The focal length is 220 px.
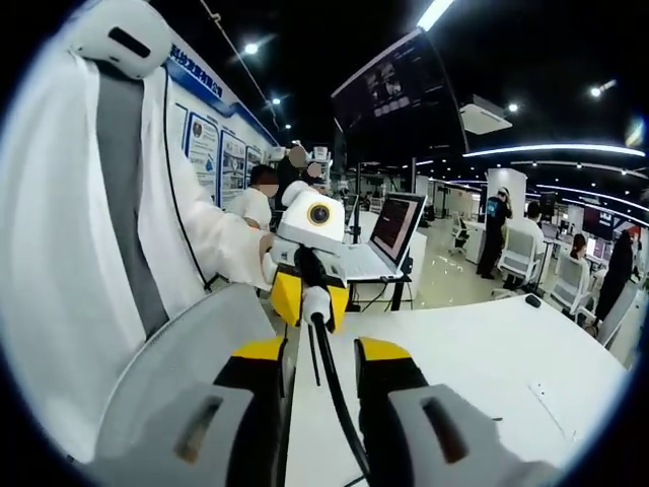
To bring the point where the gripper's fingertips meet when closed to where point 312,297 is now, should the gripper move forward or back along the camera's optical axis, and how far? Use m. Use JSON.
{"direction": "forward", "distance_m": 0.047}

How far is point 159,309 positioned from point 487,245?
3750 millimetres

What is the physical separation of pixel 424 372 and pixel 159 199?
1.975ft

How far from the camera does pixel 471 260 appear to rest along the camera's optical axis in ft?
10.972

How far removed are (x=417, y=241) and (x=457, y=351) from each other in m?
1.705

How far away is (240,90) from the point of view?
2285 millimetres

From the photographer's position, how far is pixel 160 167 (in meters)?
0.214

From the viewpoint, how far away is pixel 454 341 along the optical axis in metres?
0.487

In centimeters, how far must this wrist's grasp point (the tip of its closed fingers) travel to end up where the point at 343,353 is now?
40.5

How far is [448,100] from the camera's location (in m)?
0.350

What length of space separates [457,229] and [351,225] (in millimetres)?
3389

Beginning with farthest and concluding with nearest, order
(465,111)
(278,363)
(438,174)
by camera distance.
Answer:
(438,174) → (465,111) → (278,363)

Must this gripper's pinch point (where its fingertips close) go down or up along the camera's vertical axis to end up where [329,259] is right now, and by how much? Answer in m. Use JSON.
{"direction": "up", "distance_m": 0.044}

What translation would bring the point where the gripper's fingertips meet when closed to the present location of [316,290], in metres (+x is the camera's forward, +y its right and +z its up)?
(0.056, -0.011, 0.022)

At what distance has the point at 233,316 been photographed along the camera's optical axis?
1.004ft

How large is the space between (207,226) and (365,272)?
0.453m

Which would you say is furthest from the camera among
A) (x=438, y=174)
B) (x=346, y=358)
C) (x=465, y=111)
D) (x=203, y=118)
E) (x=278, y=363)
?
(x=438, y=174)

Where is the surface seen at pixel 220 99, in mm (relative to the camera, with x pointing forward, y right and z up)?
(1850, -1216, 1679)

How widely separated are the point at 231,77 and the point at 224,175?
135.6cm

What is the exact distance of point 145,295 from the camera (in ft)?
0.592

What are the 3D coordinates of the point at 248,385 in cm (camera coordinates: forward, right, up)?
(6.1, -2.7, -5.1)

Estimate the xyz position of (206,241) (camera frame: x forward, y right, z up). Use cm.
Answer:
(31.3, -19.5, 0.3)

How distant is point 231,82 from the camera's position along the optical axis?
200.8 centimetres

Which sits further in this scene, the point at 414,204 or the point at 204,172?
the point at 204,172

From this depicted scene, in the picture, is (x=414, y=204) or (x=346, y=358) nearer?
(x=346, y=358)

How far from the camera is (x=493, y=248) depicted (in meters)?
2.576

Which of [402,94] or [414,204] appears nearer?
[402,94]
